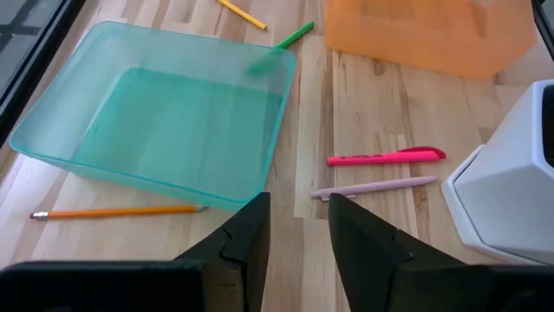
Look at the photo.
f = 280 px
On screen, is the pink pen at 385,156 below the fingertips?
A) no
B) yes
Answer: A) no
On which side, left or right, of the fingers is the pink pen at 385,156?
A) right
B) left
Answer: A) right
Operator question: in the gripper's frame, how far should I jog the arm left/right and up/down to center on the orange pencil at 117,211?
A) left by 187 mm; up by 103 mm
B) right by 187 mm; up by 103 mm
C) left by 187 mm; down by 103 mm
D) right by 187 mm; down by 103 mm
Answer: C) left by 187 mm; down by 103 mm
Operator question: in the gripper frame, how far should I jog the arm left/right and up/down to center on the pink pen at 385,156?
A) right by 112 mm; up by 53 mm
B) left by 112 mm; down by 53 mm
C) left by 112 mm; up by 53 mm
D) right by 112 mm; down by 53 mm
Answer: D) right by 112 mm; down by 53 mm
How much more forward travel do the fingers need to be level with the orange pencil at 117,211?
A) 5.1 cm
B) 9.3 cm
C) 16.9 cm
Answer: C) 16.9 cm
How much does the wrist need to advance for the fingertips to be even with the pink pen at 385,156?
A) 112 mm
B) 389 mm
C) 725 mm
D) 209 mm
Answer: D) 209 mm
